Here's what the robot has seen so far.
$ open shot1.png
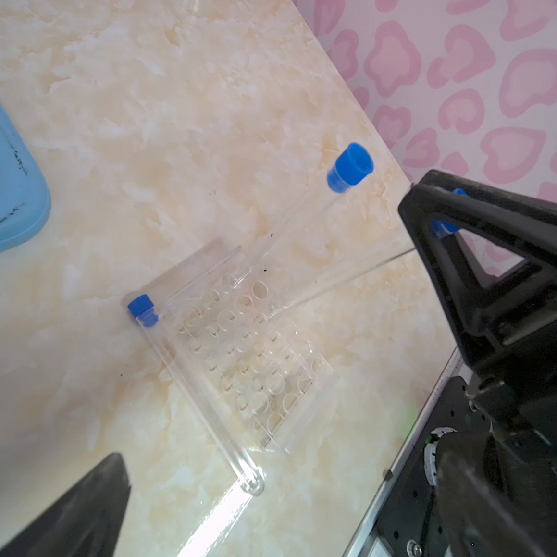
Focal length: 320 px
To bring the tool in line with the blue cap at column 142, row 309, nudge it left.
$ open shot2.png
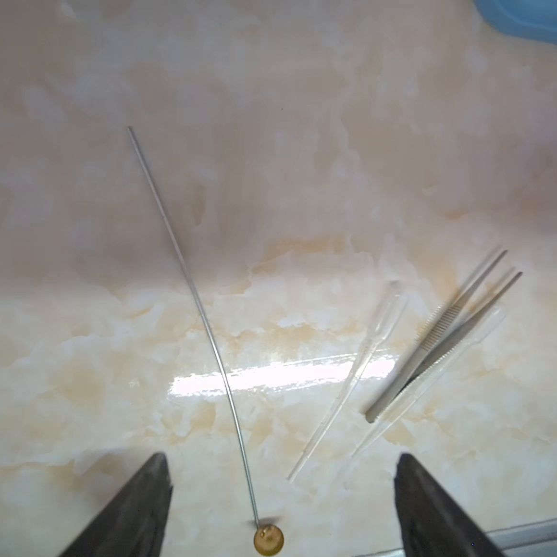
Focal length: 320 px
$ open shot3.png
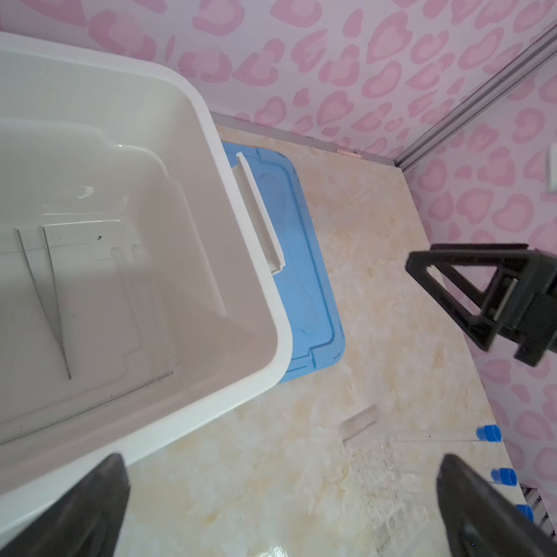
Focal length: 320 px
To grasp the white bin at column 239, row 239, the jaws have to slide left.
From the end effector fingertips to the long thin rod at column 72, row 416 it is 11in.
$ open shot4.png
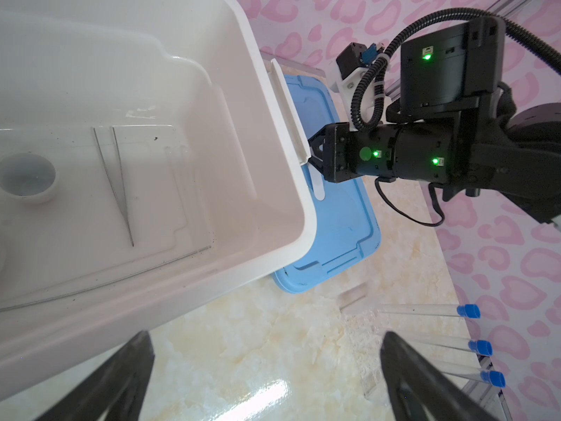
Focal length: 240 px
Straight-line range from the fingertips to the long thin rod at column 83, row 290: 9in.
